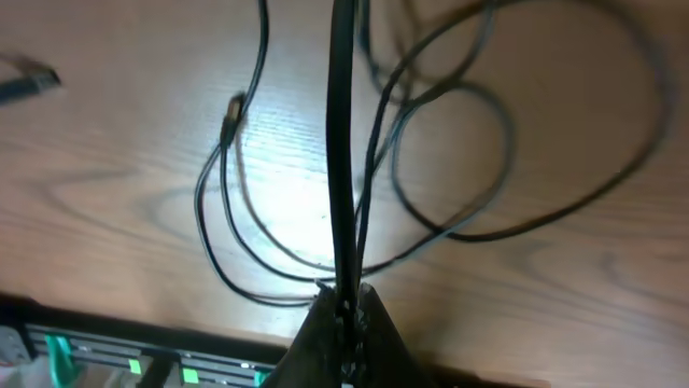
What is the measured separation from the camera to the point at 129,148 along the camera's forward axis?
0.28 m

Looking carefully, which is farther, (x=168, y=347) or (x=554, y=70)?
(x=168, y=347)

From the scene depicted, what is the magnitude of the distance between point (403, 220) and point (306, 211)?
8.3 cm

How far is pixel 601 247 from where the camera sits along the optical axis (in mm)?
297

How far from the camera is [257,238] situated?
1.052 feet

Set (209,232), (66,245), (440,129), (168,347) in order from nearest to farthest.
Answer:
1. (440,129)
2. (209,232)
3. (66,245)
4. (168,347)

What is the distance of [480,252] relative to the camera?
1.015 feet

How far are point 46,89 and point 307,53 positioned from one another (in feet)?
0.67

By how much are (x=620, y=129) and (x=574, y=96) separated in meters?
0.04

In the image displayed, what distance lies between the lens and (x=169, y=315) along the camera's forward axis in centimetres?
38.5

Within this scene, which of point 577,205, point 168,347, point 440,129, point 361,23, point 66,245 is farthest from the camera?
point 168,347

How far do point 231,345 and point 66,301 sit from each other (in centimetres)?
19.1

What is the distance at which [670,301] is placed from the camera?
0.32 m

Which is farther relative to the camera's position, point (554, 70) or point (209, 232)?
point (209, 232)

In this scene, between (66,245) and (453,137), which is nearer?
(453,137)

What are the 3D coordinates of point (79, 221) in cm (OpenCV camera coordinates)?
(-24.8, 2.7, 32.8)

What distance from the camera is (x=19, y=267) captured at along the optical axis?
366 millimetres

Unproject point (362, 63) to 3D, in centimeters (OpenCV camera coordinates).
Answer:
(1.4, -8.8, 23.8)

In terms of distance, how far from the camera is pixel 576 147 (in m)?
0.26

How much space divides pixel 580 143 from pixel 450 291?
0.17 metres

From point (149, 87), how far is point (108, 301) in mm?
260

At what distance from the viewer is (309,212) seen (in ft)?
0.99

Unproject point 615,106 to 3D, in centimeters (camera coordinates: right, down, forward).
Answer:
(18.9, -6.0, 23.9)
